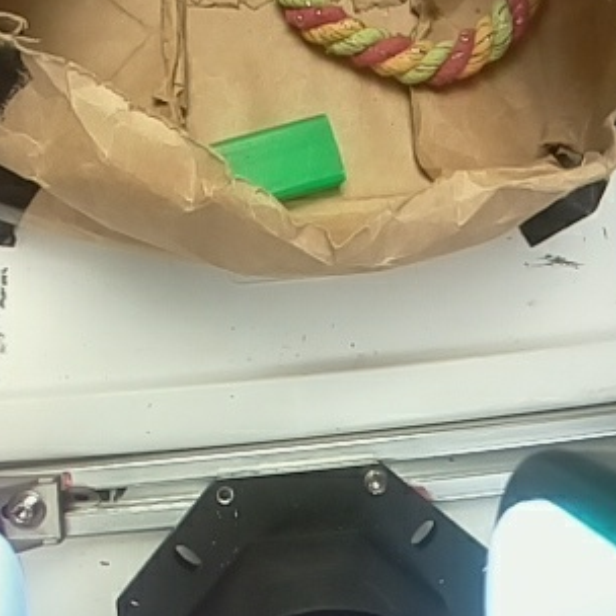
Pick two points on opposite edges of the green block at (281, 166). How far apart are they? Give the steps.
Real size ≈ 3.0 cm
Endpoints: (271, 129), (290, 199)
Apparent size = √((290 - 271)² + (199 - 129)²) = 73 px
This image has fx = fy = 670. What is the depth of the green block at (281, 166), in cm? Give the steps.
Distance = focal length · real size / apparent size = 670 · 3.0 / 73 = 27.5 cm
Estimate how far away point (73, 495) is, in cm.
28.2
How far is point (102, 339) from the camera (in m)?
0.286
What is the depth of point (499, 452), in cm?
27.7
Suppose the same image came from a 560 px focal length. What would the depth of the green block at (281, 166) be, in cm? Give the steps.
Distance = focal length · real size / apparent size = 560 · 3.0 / 73 = 23.0 cm
